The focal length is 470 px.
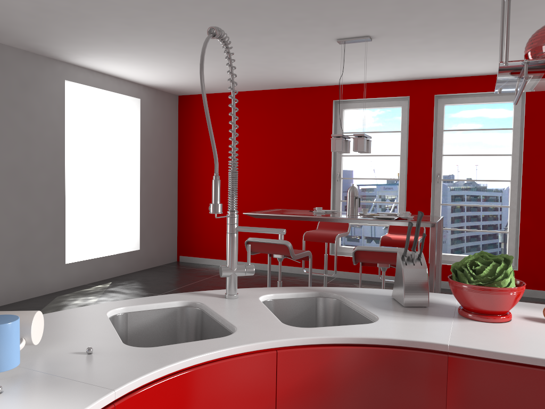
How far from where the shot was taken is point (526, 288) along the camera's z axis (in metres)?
5.52

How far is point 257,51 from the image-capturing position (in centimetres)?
477

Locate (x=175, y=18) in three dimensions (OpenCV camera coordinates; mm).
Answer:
(-785, -1507, 3835)

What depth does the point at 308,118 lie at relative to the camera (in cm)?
652

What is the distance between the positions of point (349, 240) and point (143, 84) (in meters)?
3.58

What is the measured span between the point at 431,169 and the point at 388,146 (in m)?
0.65

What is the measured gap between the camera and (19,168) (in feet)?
16.0

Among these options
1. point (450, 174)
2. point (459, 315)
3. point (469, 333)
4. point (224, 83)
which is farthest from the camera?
point (224, 83)

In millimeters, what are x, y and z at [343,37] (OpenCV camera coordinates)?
(635, -1502, 4249)

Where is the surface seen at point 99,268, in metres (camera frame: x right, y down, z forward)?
(-2.18, 0.81, 5.95)

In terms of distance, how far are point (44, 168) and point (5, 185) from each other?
1.65 ft

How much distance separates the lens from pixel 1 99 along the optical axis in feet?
15.3

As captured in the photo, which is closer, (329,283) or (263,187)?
(329,283)

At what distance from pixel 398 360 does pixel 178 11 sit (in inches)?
128

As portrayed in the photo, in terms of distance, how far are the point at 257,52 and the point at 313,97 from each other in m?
1.83

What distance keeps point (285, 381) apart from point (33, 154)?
4655 millimetres

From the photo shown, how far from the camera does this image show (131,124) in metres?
6.62

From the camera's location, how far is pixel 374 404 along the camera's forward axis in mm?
1299

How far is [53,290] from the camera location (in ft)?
17.4

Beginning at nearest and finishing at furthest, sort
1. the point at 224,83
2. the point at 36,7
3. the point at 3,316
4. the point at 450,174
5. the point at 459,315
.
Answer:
the point at 3,316 < the point at 459,315 < the point at 36,7 < the point at 450,174 < the point at 224,83

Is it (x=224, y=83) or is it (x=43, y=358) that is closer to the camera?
(x=43, y=358)

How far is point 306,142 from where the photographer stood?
654 centimetres

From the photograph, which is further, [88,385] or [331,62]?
[331,62]
